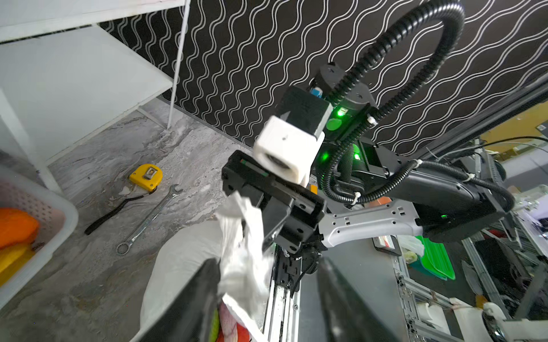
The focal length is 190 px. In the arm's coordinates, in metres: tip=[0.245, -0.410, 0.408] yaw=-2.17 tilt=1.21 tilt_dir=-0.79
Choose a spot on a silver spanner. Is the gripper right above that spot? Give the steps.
Silver spanner: at (122, 248)
Where the gripper would land: (172, 317)
Error right in the picture: about -0.122 m
Error up in the picture: about 0.099 m
Picture right, in the arm's axes = (cos(yaw), sin(yaw)) = (cos(-2.17), sin(-2.17)) = (-0.564, -0.826)
Picture up, in the arm's axes = (-sin(yaw), cos(yaw)) = (0.826, -0.564)
Move = error right * picture right + error up * picture up = -0.122 * (-0.564, -0.826) + 0.099 * (0.826, -0.564) = (0.151, 0.045) m
Goal = tip + move = (0.245, -0.410) + (0.151, 0.045) = (0.396, -0.365) m
Distance to move = sqrt(0.151^2 + 0.045^2) = 0.158 m
Lined up (within 0.02 m)? 0.158 >= 0.02, so no
